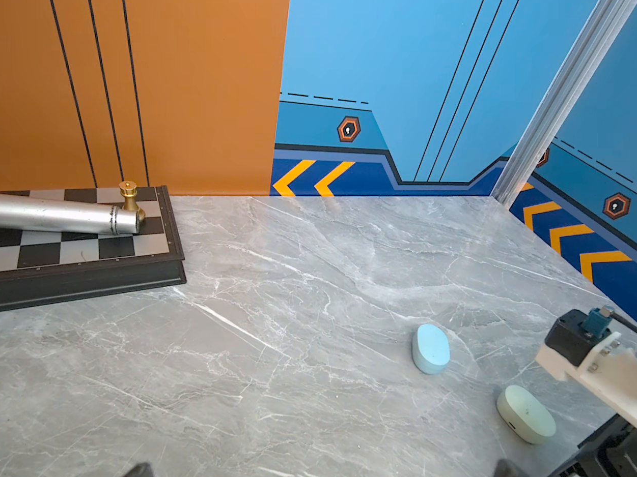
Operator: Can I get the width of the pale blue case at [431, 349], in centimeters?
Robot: Approx. 4.7 cm.
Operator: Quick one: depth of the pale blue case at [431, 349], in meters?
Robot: Approx. 0.410 m.
